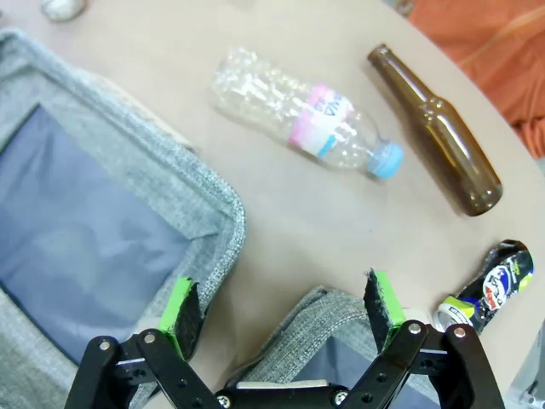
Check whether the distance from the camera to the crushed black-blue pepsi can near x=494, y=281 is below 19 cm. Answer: No
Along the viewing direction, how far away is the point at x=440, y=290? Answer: 28.7 cm
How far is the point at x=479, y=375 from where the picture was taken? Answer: 6.8 cm
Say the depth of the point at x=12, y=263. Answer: 21.8 cm
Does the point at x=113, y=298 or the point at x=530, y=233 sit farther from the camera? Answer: The point at x=530, y=233
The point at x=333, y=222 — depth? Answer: 27.6 cm
